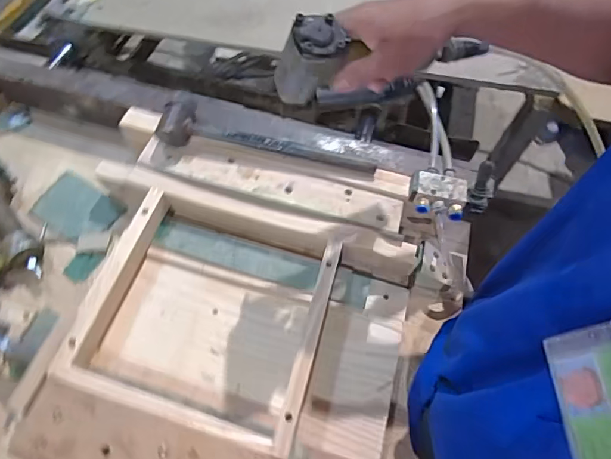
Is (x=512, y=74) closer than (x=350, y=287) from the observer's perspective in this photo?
No

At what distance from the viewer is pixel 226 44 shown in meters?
0.744

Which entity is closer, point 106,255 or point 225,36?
point 106,255

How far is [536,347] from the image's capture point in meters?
0.323

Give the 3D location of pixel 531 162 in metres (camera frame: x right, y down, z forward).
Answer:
(0.940, -0.286, 1.867)

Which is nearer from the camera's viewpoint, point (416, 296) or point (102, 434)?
point (102, 434)

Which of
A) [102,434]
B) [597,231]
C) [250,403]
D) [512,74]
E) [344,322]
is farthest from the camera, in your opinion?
[512,74]

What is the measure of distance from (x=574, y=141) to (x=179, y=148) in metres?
1.585

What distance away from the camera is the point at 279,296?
618mm

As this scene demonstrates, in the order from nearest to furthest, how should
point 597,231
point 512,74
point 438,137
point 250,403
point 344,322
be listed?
point 597,231 < point 250,403 < point 344,322 < point 512,74 < point 438,137

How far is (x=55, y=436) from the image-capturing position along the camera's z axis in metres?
0.474

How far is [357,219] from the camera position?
0.620m

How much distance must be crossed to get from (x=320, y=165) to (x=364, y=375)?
29.4 cm

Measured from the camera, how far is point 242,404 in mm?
549

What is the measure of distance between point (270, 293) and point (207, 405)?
161 mm

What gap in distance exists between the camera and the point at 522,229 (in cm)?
174.1

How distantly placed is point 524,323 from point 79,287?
55.9cm

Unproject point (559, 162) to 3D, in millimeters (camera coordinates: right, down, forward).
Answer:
(1047, -283, 1855)

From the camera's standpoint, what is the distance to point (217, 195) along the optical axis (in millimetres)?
633

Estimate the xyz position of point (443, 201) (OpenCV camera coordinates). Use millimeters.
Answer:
(188, -41, 611)

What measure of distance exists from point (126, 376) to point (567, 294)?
1.597 feet

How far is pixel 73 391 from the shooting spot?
0.496 m

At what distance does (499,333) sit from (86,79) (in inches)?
28.25
